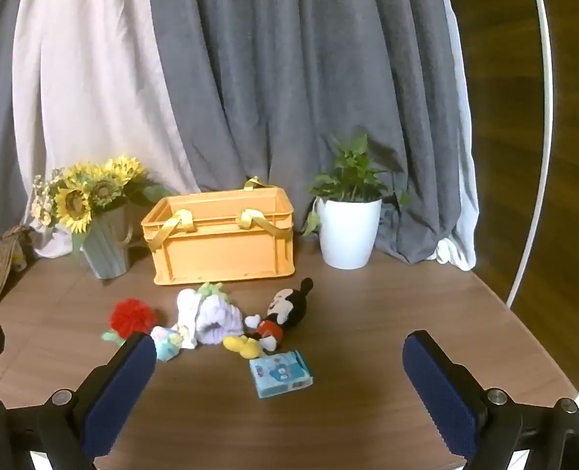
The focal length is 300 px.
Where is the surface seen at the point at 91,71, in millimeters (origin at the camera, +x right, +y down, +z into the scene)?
(-478, -406, 532)

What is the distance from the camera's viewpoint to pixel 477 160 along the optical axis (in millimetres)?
560

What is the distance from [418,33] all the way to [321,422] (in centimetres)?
69.8

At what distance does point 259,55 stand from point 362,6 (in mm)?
262

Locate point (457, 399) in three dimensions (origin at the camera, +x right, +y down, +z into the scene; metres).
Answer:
(0.046, 0.043, 0.062)

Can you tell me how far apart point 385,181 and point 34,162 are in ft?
3.102

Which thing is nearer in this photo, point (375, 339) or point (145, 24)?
point (375, 339)

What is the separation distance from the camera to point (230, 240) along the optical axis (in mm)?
560

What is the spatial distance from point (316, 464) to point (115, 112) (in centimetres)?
79.4

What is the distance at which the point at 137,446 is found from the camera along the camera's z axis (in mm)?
253

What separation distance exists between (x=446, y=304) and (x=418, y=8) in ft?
1.979

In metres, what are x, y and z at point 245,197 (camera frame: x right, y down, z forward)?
(-0.103, -0.090, 0.698)

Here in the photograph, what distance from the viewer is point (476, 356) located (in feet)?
1.227

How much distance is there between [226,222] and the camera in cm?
54.0

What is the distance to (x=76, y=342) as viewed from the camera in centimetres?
40.1

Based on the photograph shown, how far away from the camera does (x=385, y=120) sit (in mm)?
587

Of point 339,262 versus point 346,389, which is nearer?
point 346,389

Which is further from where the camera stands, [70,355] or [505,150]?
[505,150]

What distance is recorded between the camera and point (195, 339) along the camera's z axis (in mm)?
408

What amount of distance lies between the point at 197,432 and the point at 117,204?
1.582 feet

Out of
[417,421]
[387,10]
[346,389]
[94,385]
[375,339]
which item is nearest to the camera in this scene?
[94,385]

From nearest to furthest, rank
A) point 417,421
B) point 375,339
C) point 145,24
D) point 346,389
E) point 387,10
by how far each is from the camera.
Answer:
point 417,421
point 346,389
point 375,339
point 387,10
point 145,24

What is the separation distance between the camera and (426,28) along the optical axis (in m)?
0.459
